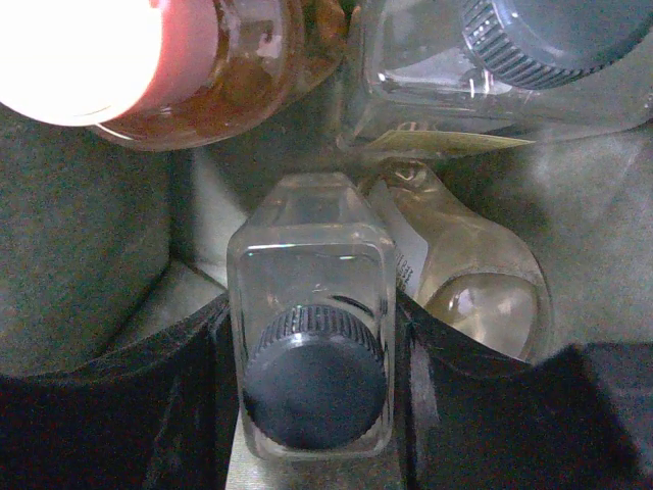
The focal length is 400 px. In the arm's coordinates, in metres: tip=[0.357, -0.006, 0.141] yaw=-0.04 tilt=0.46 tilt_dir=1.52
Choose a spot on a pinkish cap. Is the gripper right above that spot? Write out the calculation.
Pinkish cap: pixel (85, 61)
Spot straight below the gripper: (325, 287)
Offset right in the picture ≈ -0.031 m
Offset up in the picture ≈ 0.077 m
Picture right, in the arm's axes = (cos(yaw), sin(yaw)) = (cos(-0.04), sin(-0.04)) = (0.999, -0.040)
Picture up, in the arm's axes = (-sin(yaw), cos(yaw)) = (0.040, 0.999)
Move = offset right × picture right + offset up × picture up = -0.031 × (0.999, -0.040) + 0.077 × (0.040, 0.999) = (-0.028, 0.078) m
Target = tip + move = (0.357, -0.006) + (-0.028, 0.078) = (0.329, 0.072) m
Distance to move = √((-0.028)² + 0.078²) = 0.083 m
Lined up (within 0.02 m)? 0.083 ≥ 0.02, so no
